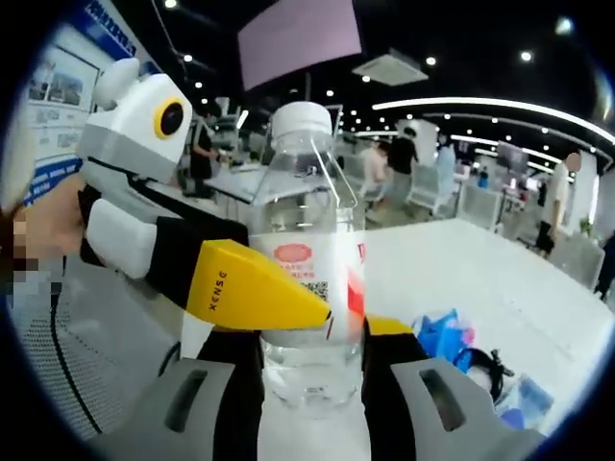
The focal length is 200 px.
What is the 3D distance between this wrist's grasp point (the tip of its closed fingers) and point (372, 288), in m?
0.259

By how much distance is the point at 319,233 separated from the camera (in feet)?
0.265

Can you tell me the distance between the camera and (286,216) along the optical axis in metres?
0.083

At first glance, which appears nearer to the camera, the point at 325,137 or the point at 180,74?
the point at 325,137

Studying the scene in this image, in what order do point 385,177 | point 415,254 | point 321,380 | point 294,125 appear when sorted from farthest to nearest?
point 385,177 > point 415,254 > point 294,125 > point 321,380

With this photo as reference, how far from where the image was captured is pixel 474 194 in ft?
5.614

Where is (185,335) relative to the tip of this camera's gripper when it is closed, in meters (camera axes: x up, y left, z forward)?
(-0.097, 0.187, 0.087)

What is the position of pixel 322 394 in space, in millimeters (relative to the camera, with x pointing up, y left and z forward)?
(-81, -5, 73)

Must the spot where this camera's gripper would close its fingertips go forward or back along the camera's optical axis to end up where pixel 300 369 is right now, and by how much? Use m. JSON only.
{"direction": "back", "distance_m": 0.053}

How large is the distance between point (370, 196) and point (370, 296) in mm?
2417

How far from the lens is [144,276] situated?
0.051 meters

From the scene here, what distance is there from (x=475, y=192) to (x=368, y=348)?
8.020 feet

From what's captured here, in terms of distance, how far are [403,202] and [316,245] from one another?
9.464ft

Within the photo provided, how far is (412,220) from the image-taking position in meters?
2.604

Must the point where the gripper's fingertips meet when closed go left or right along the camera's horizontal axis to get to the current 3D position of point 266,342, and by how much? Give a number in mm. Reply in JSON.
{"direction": "left", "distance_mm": 32}

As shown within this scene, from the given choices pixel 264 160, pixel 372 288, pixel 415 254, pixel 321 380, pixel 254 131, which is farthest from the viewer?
pixel 254 131

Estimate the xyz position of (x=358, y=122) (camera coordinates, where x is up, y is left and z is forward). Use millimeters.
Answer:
(2552, -1162, 4443)

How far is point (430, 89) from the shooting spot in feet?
9.444

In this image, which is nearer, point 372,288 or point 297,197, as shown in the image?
point 297,197

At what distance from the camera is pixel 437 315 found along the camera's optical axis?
0.909ft

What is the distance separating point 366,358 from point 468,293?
0.405m

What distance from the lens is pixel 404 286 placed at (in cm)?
36.1

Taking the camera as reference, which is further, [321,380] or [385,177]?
[385,177]

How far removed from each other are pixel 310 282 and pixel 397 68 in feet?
11.049

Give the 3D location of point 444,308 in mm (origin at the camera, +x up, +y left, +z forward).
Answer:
(-149, -241, 290)

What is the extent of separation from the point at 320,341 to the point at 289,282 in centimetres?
3.6

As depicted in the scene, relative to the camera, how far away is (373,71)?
7.925 feet
